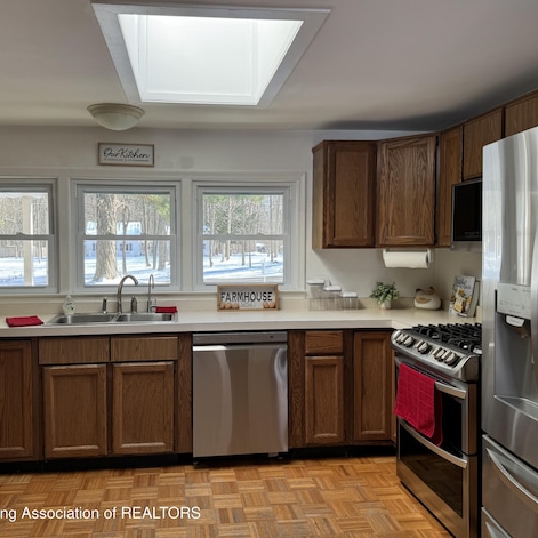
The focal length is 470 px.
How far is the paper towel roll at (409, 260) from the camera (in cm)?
343.0
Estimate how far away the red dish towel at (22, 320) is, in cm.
297.9
